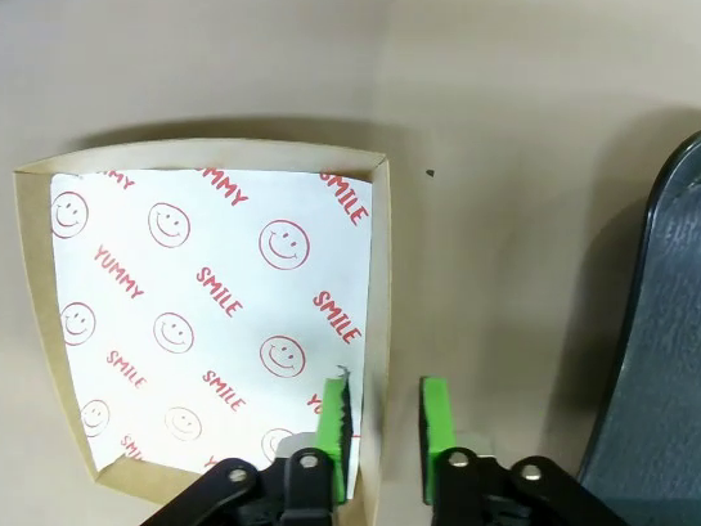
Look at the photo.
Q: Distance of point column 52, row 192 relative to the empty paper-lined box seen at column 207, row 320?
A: Looks like 8 cm.
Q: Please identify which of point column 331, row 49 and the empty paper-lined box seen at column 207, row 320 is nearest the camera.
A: I'd say point column 331, row 49.
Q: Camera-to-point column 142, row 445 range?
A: I'd say 19 cm.
